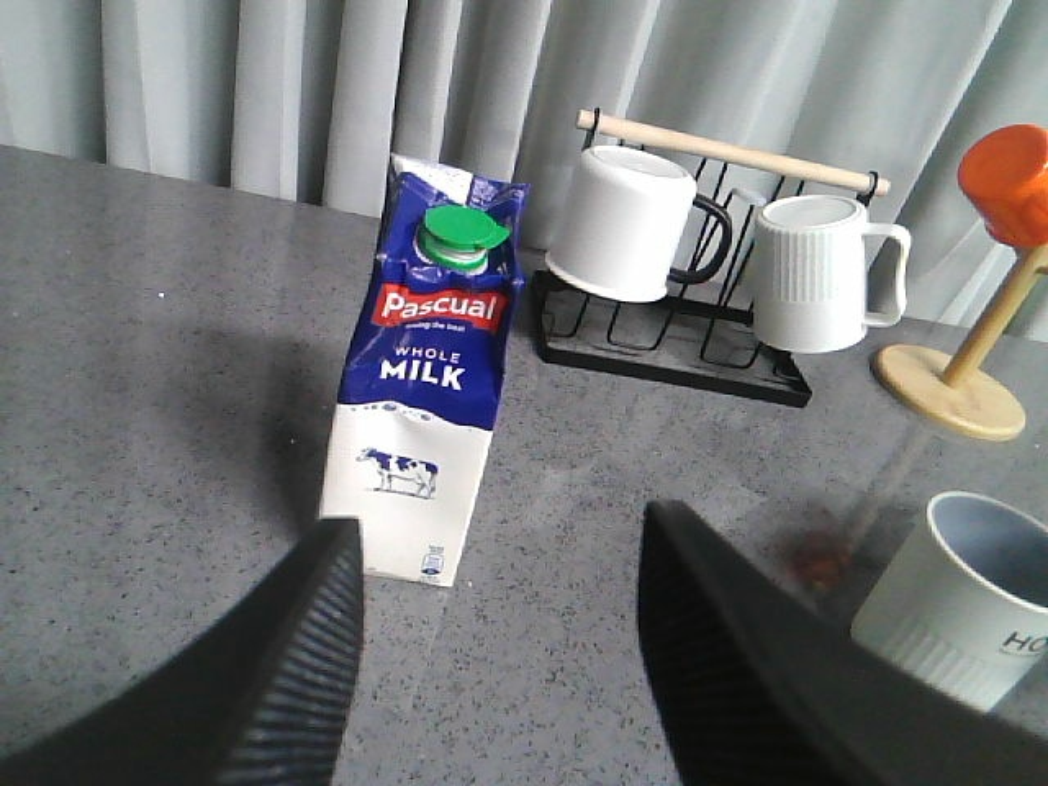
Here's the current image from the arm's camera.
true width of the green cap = 0.029m
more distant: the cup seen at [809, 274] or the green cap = the cup
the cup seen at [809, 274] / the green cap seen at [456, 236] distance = 0.342m
